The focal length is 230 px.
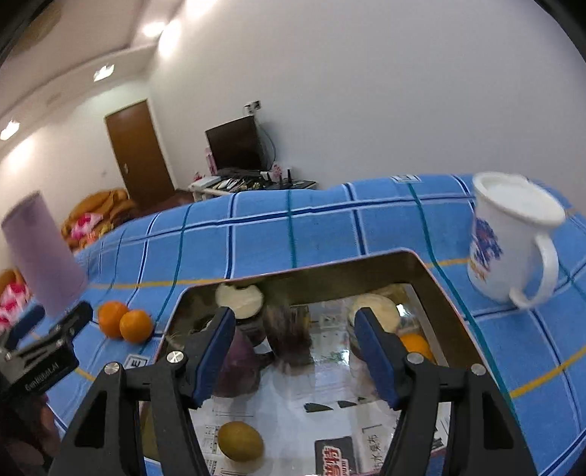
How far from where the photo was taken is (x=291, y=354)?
0.510 feet

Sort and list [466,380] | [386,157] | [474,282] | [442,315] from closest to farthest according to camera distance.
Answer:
[466,380] < [442,315] < [474,282] < [386,157]

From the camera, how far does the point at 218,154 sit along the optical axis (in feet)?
6.731

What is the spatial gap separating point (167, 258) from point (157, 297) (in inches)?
2.40

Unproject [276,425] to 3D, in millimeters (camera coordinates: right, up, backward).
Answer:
(-11, -121, -114)

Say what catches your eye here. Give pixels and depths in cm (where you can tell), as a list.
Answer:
- blurred dark fruit [287, 335]: 15.3 cm
- purple fruit [238, 365]: 12.1 cm
- white printed mug [510, 240]
- kiwi-like fruit [241, 441]: 9.1 cm
- open metal tin [329, 272]: 18.5 cm

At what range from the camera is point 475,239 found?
163 mm

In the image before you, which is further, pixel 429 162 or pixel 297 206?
pixel 429 162

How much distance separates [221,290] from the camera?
17.5cm

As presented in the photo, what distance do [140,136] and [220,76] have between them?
2738 mm

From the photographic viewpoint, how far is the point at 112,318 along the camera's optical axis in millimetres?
193

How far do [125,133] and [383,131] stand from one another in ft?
14.036

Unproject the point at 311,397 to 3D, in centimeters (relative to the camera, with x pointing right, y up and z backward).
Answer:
(1.3, -10.6, -12.8)

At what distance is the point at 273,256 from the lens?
0.869 feet

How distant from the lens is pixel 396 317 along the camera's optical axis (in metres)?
0.134

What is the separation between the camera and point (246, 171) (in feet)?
6.087

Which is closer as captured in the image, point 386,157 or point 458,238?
point 458,238

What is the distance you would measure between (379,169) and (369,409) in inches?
49.58
